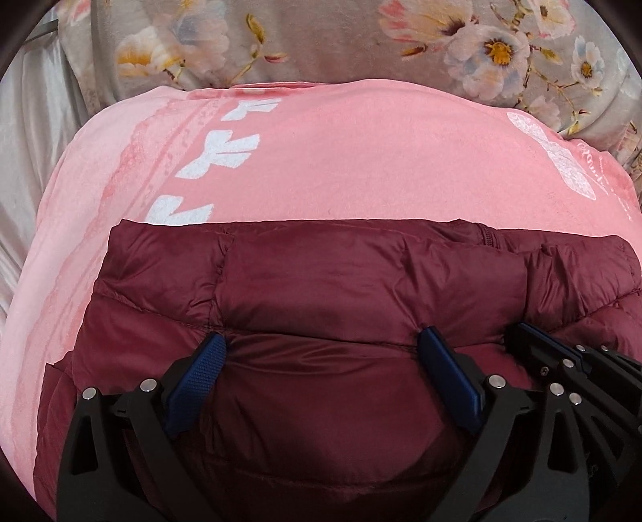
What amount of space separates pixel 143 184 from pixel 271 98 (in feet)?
0.880

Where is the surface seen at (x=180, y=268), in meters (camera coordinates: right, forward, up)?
(-0.074, 0.116, -0.004)

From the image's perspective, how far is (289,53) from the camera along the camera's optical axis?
33.8 centimetres

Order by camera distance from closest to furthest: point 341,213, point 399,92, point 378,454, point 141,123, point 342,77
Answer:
point 378,454, point 341,213, point 141,123, point 399,92, point 342,77

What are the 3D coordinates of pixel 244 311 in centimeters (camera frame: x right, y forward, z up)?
(-3.5, 10.9, -2.3)

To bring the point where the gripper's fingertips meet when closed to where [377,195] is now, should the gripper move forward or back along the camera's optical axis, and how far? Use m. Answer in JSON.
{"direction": "forward", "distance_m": 0.085}

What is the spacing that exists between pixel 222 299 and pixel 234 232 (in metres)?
0.036

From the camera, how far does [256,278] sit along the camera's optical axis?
11.2 cm

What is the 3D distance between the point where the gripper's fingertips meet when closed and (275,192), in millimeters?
145

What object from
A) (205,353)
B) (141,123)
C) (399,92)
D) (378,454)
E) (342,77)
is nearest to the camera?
(378,454)

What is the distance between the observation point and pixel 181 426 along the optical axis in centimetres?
6.0

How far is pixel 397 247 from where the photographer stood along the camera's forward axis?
11.4 cm

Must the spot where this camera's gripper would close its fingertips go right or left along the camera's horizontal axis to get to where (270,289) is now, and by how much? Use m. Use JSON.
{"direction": "left", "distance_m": 0.022}

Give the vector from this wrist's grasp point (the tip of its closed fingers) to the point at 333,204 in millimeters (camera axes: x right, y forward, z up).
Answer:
(12, 81, 84)

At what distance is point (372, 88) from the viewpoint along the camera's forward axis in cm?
36.0

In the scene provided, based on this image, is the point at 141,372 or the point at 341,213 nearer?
the point at 141,372

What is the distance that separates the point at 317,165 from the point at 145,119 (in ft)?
1.068

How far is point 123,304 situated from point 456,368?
0.578 ft

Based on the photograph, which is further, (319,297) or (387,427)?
(319,297)

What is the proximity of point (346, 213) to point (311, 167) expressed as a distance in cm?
8.1

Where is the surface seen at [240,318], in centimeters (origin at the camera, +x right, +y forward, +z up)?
(-3.7, 10.9, -2.7)

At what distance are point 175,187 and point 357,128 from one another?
243mm

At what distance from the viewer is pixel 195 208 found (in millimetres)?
218

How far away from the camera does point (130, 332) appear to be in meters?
0.102

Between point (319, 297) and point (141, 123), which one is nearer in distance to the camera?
point (319, 297)

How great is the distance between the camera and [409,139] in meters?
0.275

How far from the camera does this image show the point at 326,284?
0.109 meters
